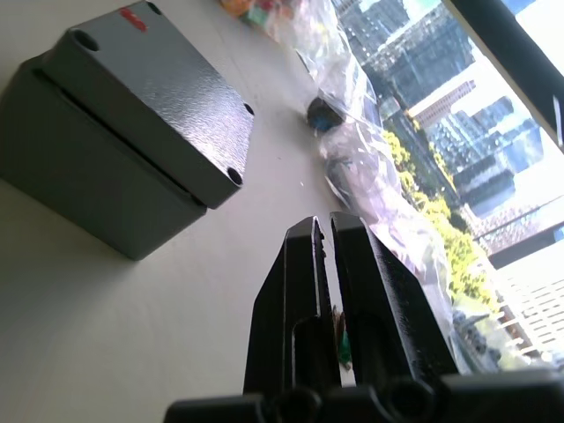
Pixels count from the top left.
Compute the depth difference, the point at x=113, y=115 minus the point at x=423, y=315. In meters, please. Round it. Number only.
0.04
What's the distance from my viewpoint to the lid located at x=155, y=115? In meters, please. Round it. Number only.
0.10
Along the viewing direction, how far away is the point at x=160, y=218? In meters, please. Round it. Number only.
0.12
From the camera's point of view, which is nearer: the point at x=340, y=195 or the point at x=213, y=77?
point at x=213, y=77
From the camera, how far is the point at x=197, y=389? In meters, please. Round it. Number only.
0.13
